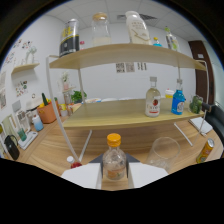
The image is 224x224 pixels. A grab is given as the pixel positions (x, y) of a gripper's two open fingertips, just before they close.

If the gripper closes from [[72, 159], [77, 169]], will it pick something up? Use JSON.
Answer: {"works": false, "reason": "blocked"}

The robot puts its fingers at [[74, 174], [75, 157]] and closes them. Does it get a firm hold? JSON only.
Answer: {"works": false, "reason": "blocked"}

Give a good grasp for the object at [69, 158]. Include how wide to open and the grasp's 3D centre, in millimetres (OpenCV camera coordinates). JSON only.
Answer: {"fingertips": [[67, 162], [83, 169]], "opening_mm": 57, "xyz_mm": [-100, 141, 184]}

